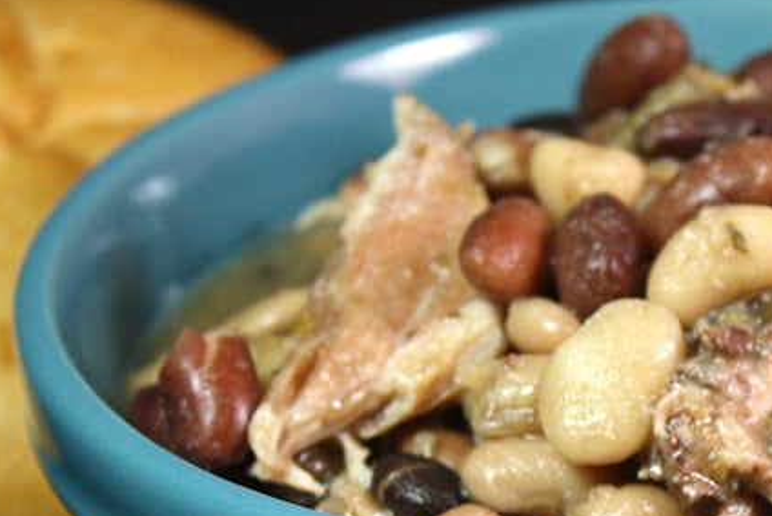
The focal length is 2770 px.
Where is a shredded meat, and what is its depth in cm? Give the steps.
Position in the image: (385, 307)
Endpoints: (301, 485), (461, 139)
Span in pixels = √((461 - 301)² + (485 - 139)²) = 381 px
Actual span ≈ 4.0 cm
Distance = focal length · actual span / span in pixels = 2770 · 4.0 / 381 = 29.1 cm
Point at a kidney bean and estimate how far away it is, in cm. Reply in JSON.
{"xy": [720, 185], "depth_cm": 28.2}
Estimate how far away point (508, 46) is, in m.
0.367
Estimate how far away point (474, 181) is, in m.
0.302
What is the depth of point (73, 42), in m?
0.377
